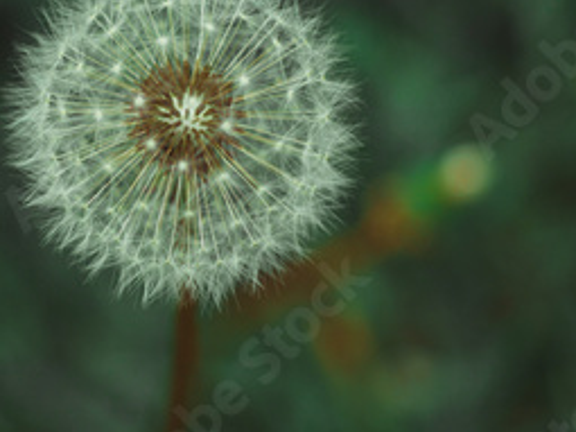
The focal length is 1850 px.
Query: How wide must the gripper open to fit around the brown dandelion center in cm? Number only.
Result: 1.4
